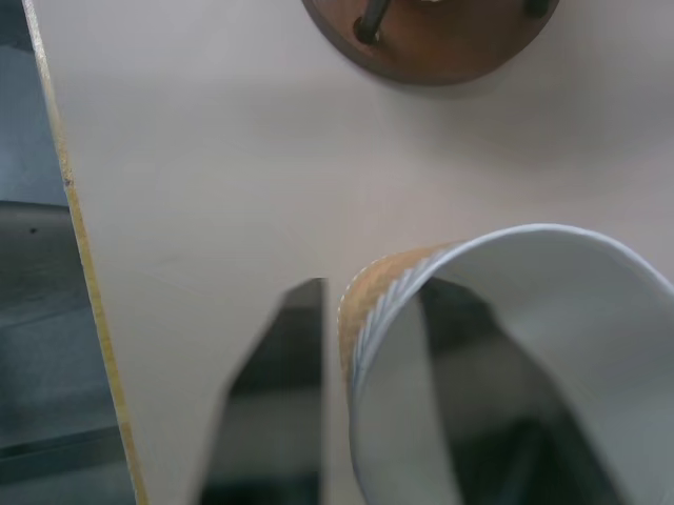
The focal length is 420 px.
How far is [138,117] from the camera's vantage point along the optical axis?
145mm

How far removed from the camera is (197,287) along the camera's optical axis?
0.150 meters

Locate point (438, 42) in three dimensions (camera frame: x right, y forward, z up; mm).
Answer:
(39, 151, 77)

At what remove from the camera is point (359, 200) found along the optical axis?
0.156m

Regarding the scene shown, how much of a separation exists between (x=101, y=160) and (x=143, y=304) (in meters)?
0.053

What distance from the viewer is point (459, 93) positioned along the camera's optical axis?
0.158m

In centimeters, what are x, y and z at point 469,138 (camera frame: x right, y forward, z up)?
(5.3, 16.0, 4.4)

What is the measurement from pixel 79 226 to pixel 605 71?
211 mm

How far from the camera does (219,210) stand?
0.150m

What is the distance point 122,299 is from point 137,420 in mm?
45

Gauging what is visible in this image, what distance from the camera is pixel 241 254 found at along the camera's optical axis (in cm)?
15.1

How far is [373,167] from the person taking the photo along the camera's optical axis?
0.156 meters

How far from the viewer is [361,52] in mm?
148

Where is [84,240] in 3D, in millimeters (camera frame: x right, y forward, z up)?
(-87, 145, 4)

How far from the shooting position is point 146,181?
0.146 metres

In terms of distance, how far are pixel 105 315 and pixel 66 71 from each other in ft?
0.281

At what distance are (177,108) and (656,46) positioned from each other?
0.193 meters
